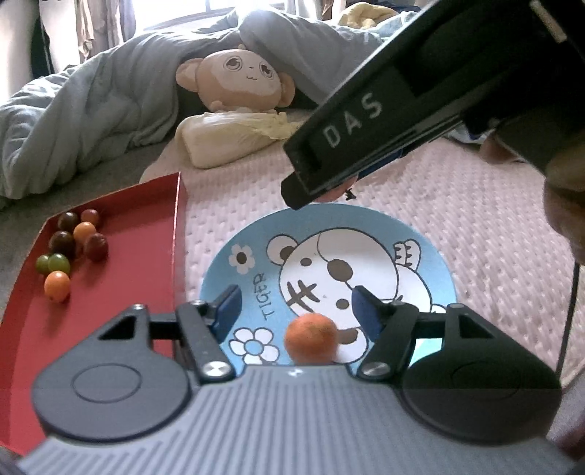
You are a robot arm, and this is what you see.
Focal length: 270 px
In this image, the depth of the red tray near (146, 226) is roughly 29 centimetres.
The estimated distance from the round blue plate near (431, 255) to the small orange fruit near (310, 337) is 13 centimetres.
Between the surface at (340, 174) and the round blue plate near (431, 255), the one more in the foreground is the surface at (340, 174).
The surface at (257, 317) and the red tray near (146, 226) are 18 centimetres apart.
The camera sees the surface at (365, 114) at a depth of 5 centimetres.
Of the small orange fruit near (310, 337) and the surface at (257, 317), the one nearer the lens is the small orange fruit near (310, 337).
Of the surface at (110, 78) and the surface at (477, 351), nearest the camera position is the surface at (477, 351).
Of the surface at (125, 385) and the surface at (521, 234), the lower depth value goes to the surface at (125, 385).
